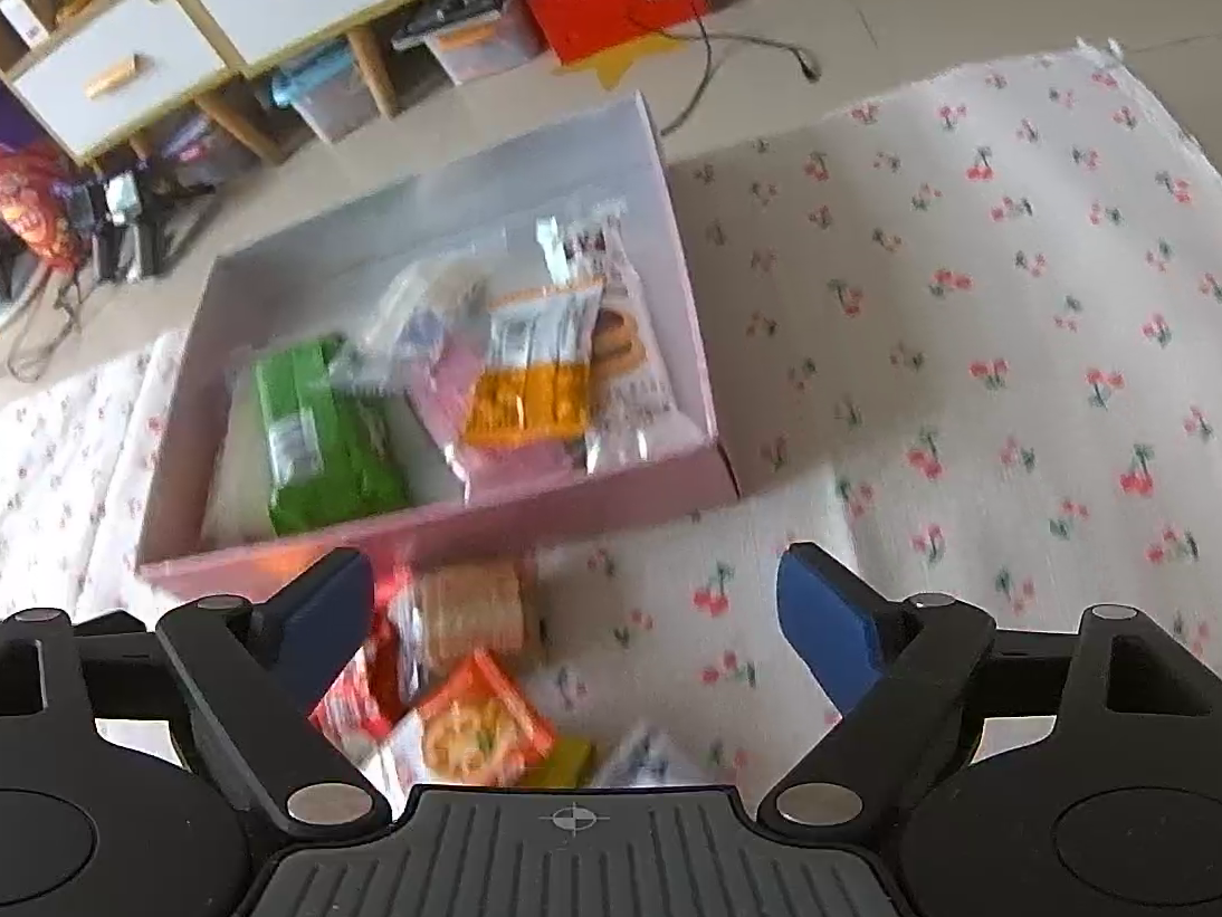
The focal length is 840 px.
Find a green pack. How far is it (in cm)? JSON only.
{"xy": [335, 474], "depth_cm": 30.9}
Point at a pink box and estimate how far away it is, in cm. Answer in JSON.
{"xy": [304, 282], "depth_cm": 44.8}
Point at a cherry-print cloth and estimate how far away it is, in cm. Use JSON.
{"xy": [1018, 362], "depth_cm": 27.4}
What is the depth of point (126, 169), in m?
1.254
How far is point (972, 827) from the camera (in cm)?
5.1
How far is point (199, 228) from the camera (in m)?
1.293
